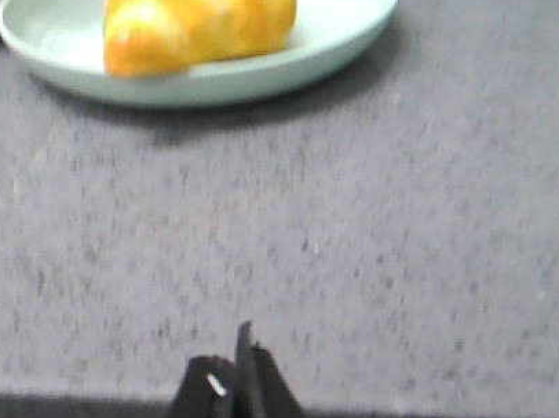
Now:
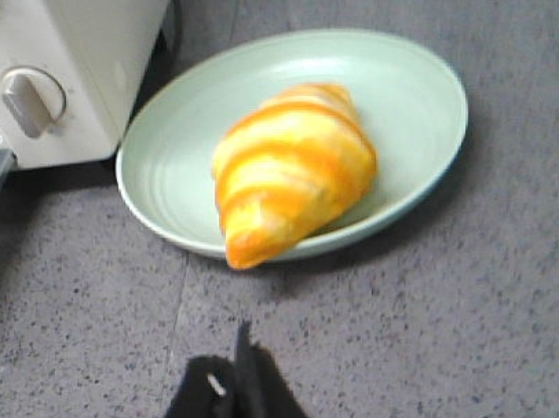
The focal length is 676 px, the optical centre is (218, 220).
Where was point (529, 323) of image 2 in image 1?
[442, 182]
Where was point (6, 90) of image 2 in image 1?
out of view
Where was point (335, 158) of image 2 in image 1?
out of view
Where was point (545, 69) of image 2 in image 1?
[482, 0]
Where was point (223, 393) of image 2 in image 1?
on the gripper
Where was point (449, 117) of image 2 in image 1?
[379, 5]
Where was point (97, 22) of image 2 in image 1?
out of view
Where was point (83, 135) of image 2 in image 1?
out of view
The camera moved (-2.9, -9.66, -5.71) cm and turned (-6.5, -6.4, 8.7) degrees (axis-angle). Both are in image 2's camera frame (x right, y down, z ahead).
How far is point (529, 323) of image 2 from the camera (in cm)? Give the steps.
Match in image 1: (442, 182)
Lens distortion: small
Corrected for the turn = (442, 182) rotated by (6.5, 6.4, -8.7) degrees = (519, 59)
Parallax in y = 59 - 323 = -264 px
Pixels from centre = 59 - 220 = -161 px
Depth = (focal length * move down - pixels from centre * move ahead) / parallax = (676 * (-9.66) - (-161) * (-5.71)) / (-264) = (-6530.16 - 919.31) / (-264) = -7449.47 / (-264) = 28.2 cm
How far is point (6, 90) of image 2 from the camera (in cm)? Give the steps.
Match in image 1: out of view, so can't triangulate
Depth: about 35.5 cm
